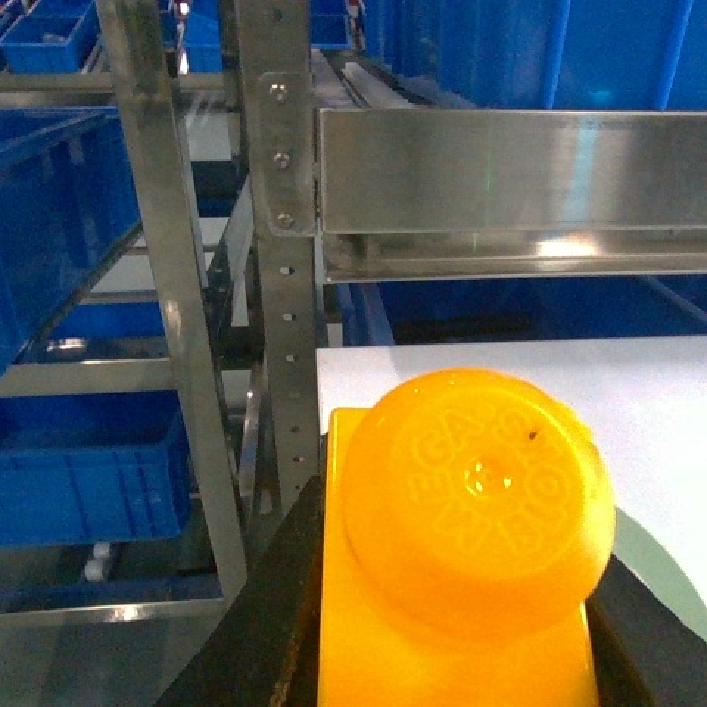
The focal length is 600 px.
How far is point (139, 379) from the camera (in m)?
0.55
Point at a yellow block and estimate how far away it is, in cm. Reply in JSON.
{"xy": [470, 532], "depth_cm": 6.1}
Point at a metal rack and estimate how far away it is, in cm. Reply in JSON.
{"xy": [177, 295], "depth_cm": 49.3}
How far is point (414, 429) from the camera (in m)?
0.07
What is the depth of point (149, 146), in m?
0.42
